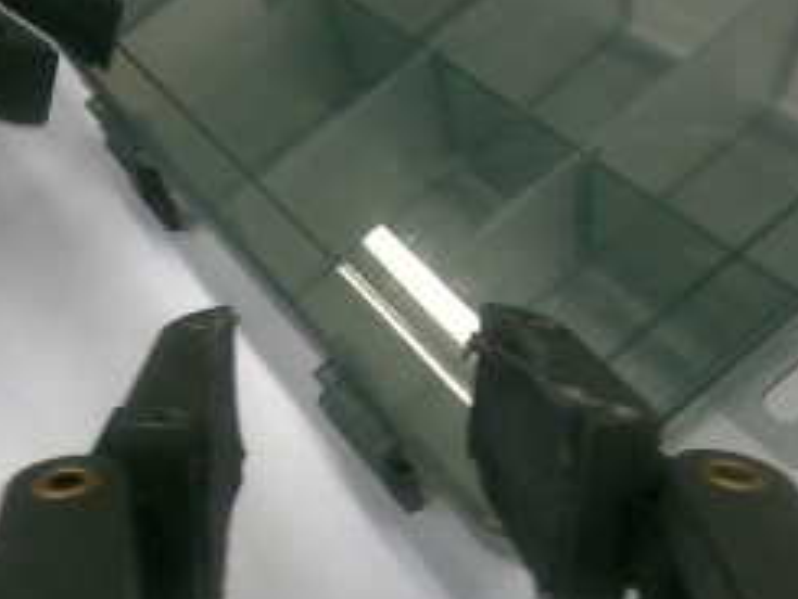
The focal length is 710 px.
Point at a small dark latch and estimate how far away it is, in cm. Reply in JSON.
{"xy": [366, 434], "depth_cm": 14.1}
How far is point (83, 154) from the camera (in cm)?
25.7
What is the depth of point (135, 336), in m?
0.21
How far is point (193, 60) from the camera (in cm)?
22.9
